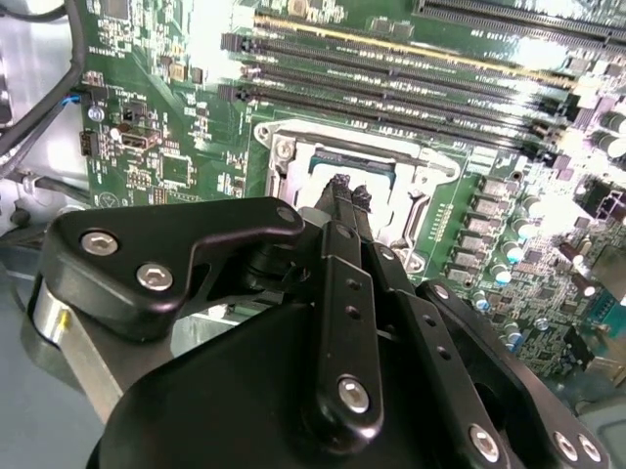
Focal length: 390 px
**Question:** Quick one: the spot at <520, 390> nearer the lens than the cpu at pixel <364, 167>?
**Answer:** yes

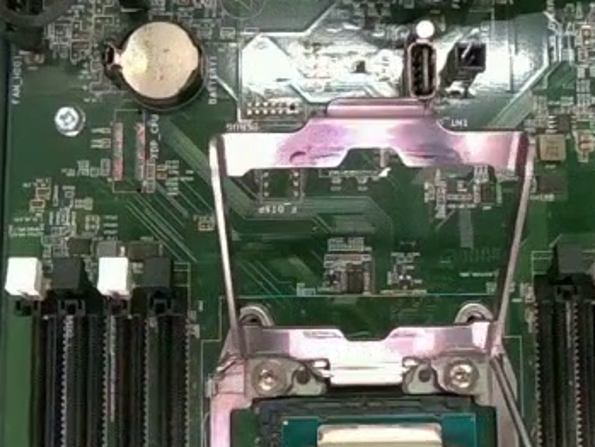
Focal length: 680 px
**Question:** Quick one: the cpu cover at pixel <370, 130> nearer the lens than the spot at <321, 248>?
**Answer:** yes

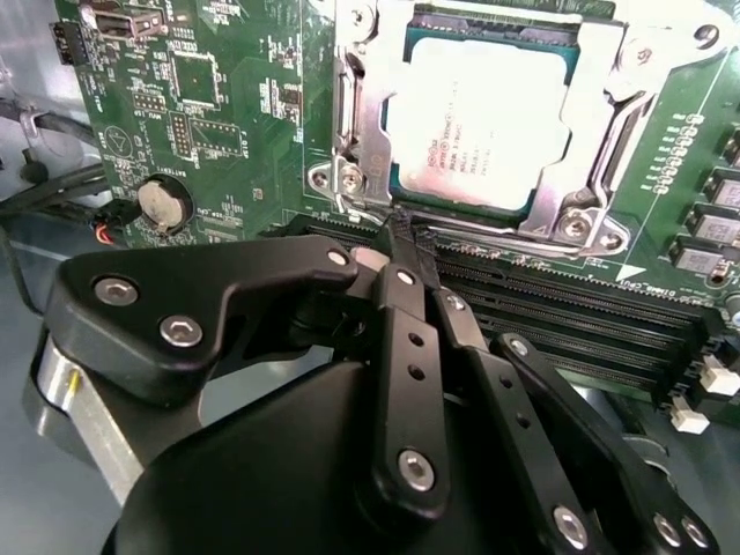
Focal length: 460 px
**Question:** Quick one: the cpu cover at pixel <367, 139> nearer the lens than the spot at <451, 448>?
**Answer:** no

